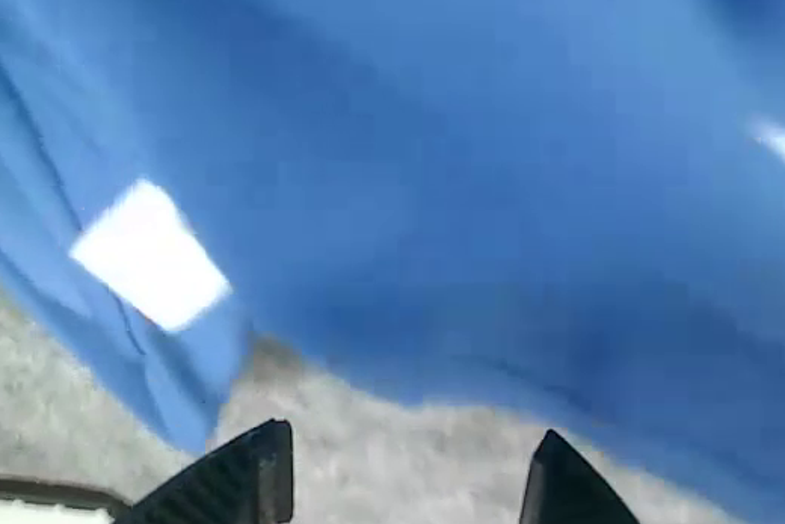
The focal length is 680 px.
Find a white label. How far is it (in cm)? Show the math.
Pixel: (150, 255)
Edges: (104, 210), (206, 312)
Apparent size = sqrt((206 - 104)^2 + (312 - 210)^2) = 144 px
Physical size: about 3.2 cm
Depth = focal length * physical size / apparent size = 680 * 3.2 / 144 = 15.1 cm
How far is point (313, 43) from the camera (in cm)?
11.9
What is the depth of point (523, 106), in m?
0.120
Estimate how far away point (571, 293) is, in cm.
14.3
